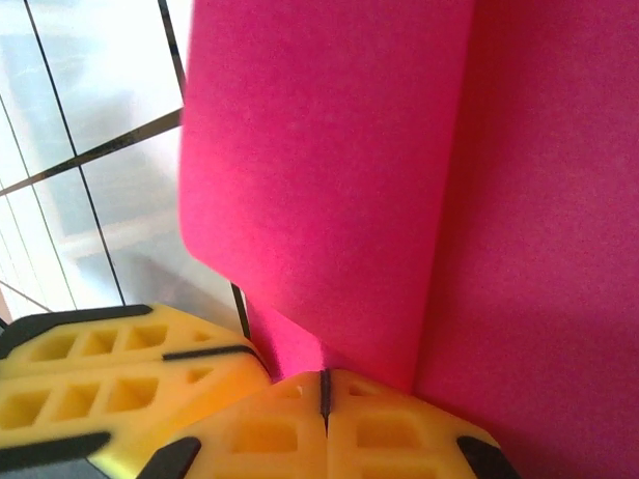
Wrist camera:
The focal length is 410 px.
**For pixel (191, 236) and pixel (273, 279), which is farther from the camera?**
Of pixel (191, 236) and pixel (273, 279), the more distant from the viewpoint is pixel (191, 236).

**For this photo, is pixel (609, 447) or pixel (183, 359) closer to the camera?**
Of pixel (609, 447) and pixel (183, 359), nearest the camera position is pixel (609, 447).

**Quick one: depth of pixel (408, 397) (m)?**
Looking through the camera, pixel (408, 397) is about 0.076 m away.

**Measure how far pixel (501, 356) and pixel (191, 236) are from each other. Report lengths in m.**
Pixel (501, 356) and pixel (191, 236) sit about 0.088 m from each other.

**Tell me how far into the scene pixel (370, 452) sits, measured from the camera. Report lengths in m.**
Along the camera's viewing axis, pixel (370, 452) is 0.059 m out.

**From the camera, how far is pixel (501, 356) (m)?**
The distance between the lens and pixel (501, 356) is 0.063 m.

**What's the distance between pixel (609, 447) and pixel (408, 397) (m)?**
The segment joining pixel (609, 447) and pixel (408, 397) has a length of 0.031 m.

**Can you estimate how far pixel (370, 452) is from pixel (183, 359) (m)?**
The straight-line distance between pixel (183, 359) and pixel (370, 452) is 0.059 m.

